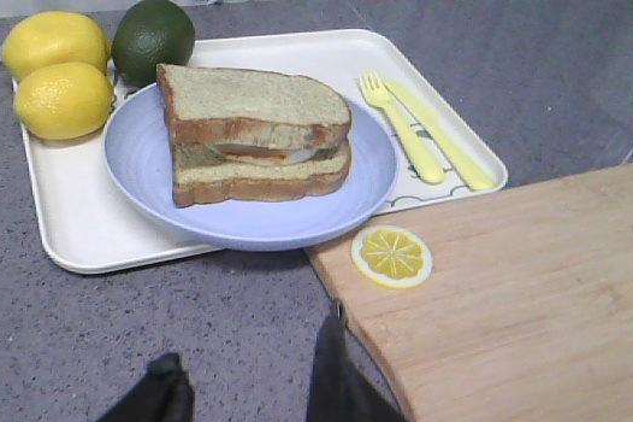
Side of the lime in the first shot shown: left.
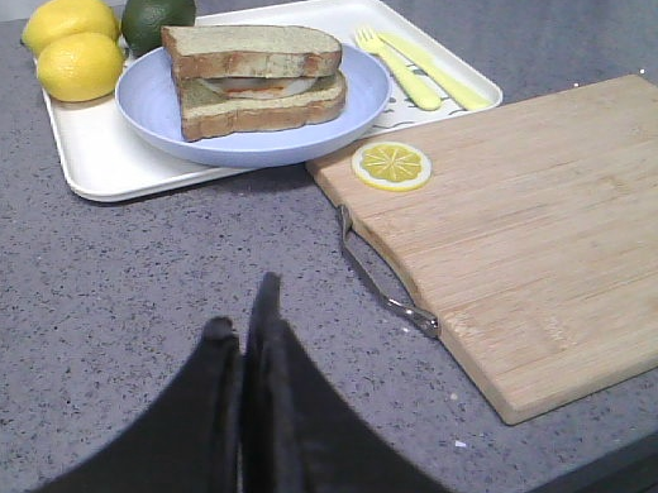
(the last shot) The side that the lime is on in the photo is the left.
